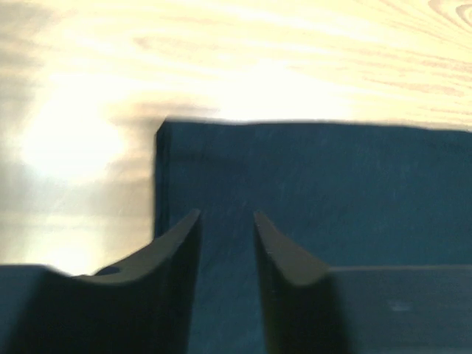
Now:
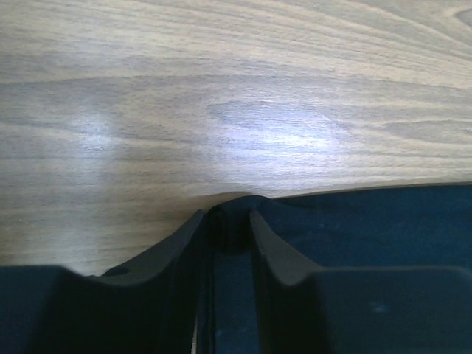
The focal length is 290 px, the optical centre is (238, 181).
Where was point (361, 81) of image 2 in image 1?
[260, 25]
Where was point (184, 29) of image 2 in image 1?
out of view
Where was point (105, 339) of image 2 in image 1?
on the gripper
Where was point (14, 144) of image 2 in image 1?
out of view
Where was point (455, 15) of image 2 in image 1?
out of view
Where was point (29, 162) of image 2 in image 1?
out of view
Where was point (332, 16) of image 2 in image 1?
out of view
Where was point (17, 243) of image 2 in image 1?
out of view
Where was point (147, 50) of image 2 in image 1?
out of view
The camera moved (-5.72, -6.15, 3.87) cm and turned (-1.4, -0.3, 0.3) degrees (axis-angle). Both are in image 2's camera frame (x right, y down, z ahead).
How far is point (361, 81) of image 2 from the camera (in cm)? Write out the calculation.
Same point in image 1: (260, 25)
Lens distortion: small
Without the rotation = (260, 25) rotated by (1.4, 0.3, -0.3) degrees = (261, 16)
Shift in x = 261 - 361 = -100 px
Pixels from centre = 261 - 238 = 23 px
Depth = (focal length * move right - pixels from centre * move ahead) / shift = (290 * (-5.72) - 23 * 3.87) / (-100) = (-1658.8 - 89.01) / (-100) = -1747.81 / (-100) = 17.5 cm
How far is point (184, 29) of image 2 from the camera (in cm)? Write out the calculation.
Same point in image 1: out of view, so can't triangulate
Depth by eye ≈ 13.5 cm
